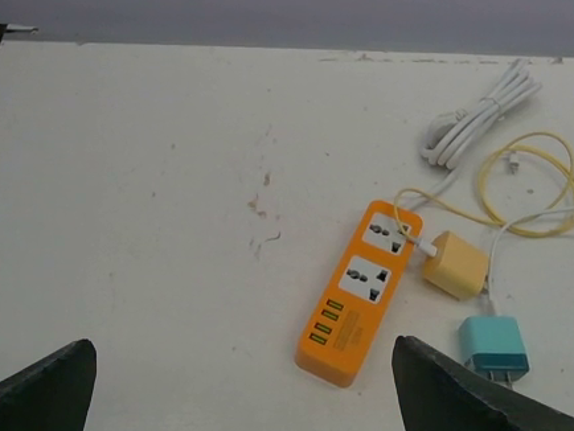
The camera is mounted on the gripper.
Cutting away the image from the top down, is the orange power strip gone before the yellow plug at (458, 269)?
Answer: no
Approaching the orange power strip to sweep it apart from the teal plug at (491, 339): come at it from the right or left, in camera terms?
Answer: right
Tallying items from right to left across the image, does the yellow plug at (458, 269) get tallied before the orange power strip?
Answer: yes
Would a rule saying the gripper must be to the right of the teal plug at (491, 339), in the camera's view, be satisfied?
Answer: no
